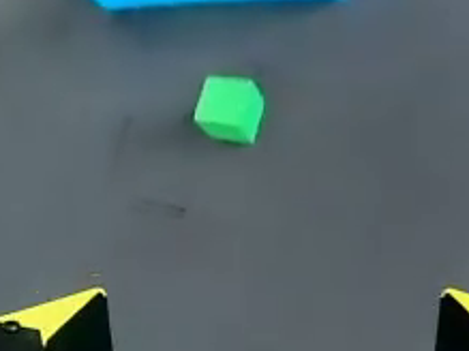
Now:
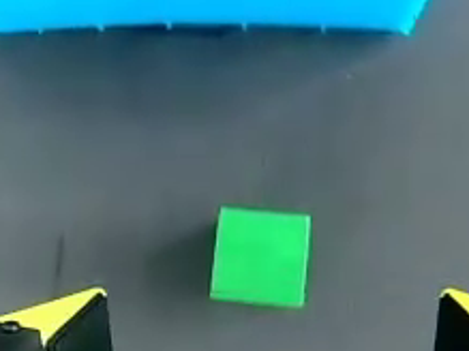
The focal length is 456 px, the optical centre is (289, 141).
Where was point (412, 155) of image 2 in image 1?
[336, 67]
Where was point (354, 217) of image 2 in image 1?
[294, 101]
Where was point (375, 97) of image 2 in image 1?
[320, 36]
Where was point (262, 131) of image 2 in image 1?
[251, 56]
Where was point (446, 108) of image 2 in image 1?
[365, 41]
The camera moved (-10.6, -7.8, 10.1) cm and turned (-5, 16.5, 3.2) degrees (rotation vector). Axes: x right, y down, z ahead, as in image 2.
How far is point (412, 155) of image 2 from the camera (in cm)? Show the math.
In image 1: (336, 67)
Lens distortion: small
Corrected for the turn = (336, 67) rotated by (5, -16.5, -3.2) degrees = (198, 25)
Shift in x = 198 − 412 = -214 px
Pixels from centre = 198 − 289 = -91 px
Depth = (focal length × move right − pixels from centre × move ahead) / shift = (456 × (-10.6) − (-91) × 10.1) / (-214) = (-4833.6 − (-919.1)) / (-214) = -3914.5 / (-214) = 18.3 cm
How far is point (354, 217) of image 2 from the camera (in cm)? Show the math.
In image 1: (294, 101)
Lens distortion: small
Corrected for the turn = (294, 101) rotated by (5, -16.5, -3.2) degrees = (155, 61)
Shift in x = 155 − 354 = -199 px
Pixels from centre = 155 − 289 = -134 px
Depth = (focal length × move right − pixels from centre × move ahead) / shift = (456 × (-10.6) − (-134) × 10.1) / (-199) = (-4833.6 − (-1353.4)) / (-199) = -3480.2 / (-199) = 17.5 cm
